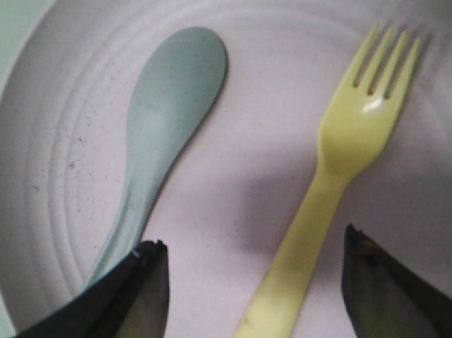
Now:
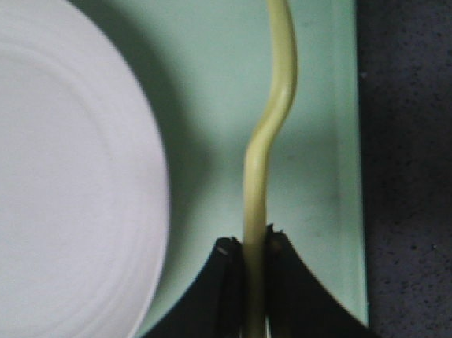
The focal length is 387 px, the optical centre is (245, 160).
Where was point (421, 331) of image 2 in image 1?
out of view
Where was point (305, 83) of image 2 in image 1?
out of view
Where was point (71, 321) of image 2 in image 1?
out of view
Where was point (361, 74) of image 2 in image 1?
out of view
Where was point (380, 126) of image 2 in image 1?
out of view
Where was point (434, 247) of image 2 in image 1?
out of view
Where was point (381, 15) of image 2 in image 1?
out of view
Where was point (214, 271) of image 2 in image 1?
on the gripper
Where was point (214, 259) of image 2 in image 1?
on the gripper
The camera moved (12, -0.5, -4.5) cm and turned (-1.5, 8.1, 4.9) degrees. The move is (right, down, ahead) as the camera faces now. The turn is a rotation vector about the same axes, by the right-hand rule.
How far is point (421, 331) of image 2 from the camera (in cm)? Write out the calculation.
Match in image 1: out of view, so can't triangulate
Depth ≈ 19.4 cm
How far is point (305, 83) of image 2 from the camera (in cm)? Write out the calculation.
Match in image 1: out of view, so can't triangulate
Depth ≈ 19.0 cm
